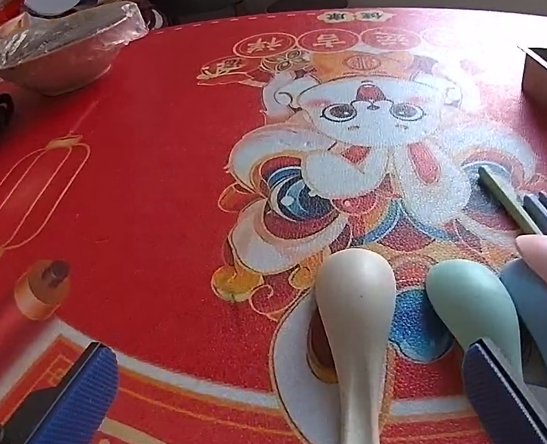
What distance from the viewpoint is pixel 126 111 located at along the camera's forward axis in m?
0.379

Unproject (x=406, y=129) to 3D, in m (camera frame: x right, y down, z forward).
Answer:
(0.096, -0.067, 0.295)

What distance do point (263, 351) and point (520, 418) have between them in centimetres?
12.1

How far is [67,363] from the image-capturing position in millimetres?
184

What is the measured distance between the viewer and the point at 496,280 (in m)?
0.170

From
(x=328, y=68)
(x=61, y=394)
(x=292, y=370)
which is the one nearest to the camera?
(x=61, y=394)

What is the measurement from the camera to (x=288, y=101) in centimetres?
34.7

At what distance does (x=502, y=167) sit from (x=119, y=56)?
488 mm

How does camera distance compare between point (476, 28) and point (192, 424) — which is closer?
point (192, 424)

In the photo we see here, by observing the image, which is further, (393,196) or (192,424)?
(393,196)

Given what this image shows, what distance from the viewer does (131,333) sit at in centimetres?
19.4

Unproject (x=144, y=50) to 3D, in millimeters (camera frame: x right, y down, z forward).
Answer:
(-172, -228, 518)

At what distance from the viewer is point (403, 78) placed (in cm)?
35.9

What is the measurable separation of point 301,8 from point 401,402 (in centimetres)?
109.7

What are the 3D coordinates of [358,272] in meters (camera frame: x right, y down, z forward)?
(0.037, 0.022, 0.182)

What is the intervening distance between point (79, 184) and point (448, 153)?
26.5 cm

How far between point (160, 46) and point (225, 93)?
215mm

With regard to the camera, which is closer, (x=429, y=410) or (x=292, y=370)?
(x=429, y=410)

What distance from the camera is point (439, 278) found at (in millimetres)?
180

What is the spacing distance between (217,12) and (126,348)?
997mm

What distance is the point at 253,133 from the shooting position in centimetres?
31.4

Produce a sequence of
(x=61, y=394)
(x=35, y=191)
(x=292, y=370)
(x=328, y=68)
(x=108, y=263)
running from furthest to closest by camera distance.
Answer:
(x=328, y=68) → (x=35, y=191) → (x=108, y=263) → (x=292, y=370) → (x=61, y=394)

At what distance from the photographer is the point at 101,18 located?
45.9cm
